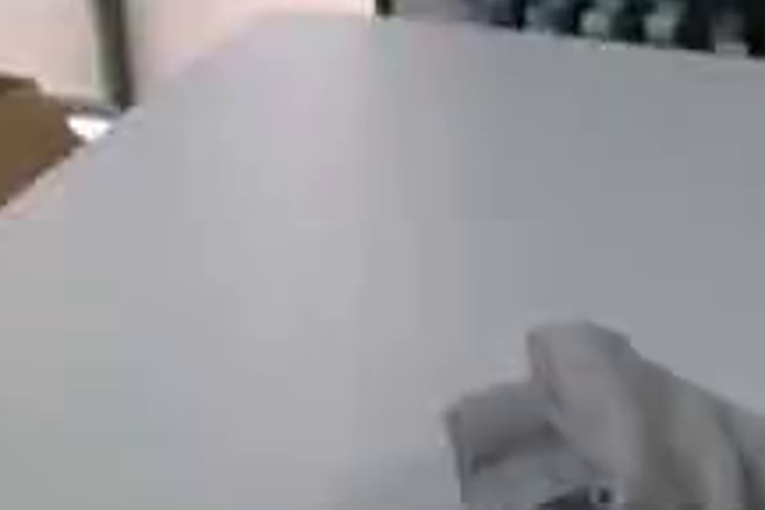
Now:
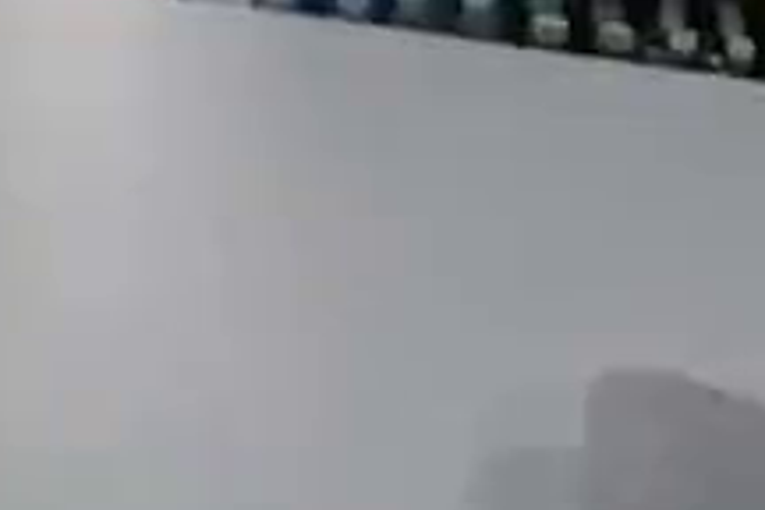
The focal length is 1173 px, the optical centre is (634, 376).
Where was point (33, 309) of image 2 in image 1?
[328, 290]
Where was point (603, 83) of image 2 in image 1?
out of view
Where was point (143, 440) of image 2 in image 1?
[434, 398]
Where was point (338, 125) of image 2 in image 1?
[569, 134]
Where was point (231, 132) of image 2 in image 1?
[476, 141]
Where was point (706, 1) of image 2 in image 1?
out of view
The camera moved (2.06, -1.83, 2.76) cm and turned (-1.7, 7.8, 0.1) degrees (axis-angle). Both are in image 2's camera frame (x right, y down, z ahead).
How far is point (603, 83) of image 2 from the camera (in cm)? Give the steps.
Same point in image 1: out of view, so can't triangulate
Estimated depth ≈ 52.2 cm
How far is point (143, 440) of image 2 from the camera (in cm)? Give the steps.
Same point in image 1: (434, 398)
Lens distortion: small
Corrected for the turn = (434, 398) rotated by (1.7, -7.8, -0.1) degrees = (265, 364)
Parallax in x = 265 − 143 = 122 px
Pixels from centre = 265 − 634 = -369 px
Depth = (focal length × move right − pixels from centre × move ahead) ÷ parallax = (1173 × 2.06 − (-369) × 2.76) ÷ 122 = (2416.38 − (-1018.44)) ÷ 122 = 3434.82 ÷ 122 = 28.2 cm
